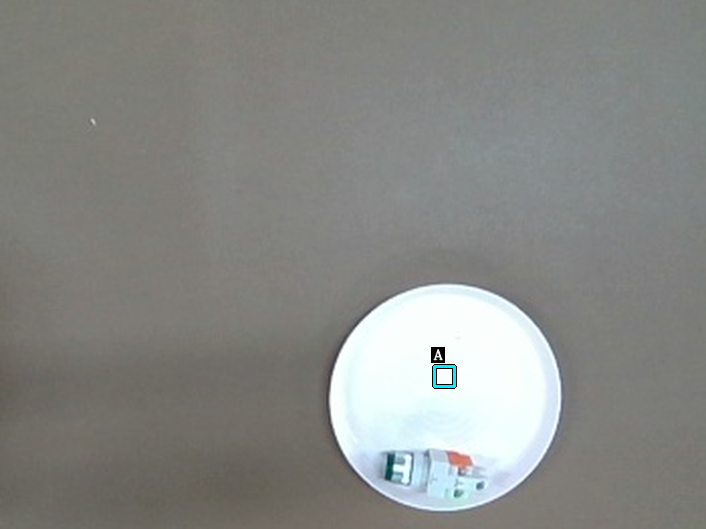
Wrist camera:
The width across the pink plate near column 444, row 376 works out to 18.6 cm.
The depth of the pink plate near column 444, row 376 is 63.3 cm.
